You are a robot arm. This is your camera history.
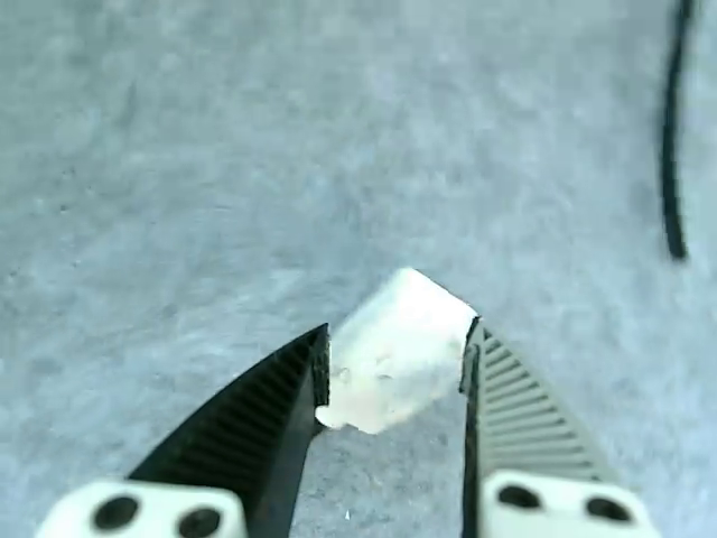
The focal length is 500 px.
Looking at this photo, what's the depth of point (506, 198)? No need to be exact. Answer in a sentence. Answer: Its depth is about 133 millimetres.
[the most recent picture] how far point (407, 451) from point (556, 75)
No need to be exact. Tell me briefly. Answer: 129 millimetres
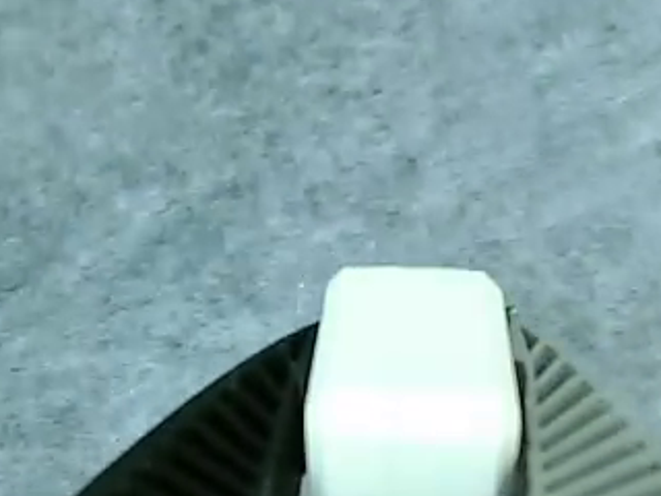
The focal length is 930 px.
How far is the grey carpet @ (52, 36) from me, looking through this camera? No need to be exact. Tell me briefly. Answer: 139 millimetres from the camera.
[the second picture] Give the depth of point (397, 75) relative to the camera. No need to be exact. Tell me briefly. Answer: Estimated at 144 millimetres.
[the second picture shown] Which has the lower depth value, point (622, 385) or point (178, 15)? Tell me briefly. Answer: Point (178, 15).
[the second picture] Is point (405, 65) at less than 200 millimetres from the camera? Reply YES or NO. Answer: YES.
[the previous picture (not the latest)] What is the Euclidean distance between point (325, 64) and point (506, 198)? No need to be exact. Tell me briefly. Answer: Roughly 57 millimetres.
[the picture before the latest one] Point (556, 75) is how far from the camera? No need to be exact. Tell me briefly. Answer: Roughly 118 millimetres from the viewpoint.
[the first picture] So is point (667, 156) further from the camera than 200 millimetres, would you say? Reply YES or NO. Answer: NO.
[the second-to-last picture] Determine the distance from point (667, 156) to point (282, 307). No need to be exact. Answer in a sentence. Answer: They're about 109 millimetres apart.
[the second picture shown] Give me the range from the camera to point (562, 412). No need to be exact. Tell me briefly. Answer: Depth: 104 millimetres.
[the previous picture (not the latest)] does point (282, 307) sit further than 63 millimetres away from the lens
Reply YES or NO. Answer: YES.
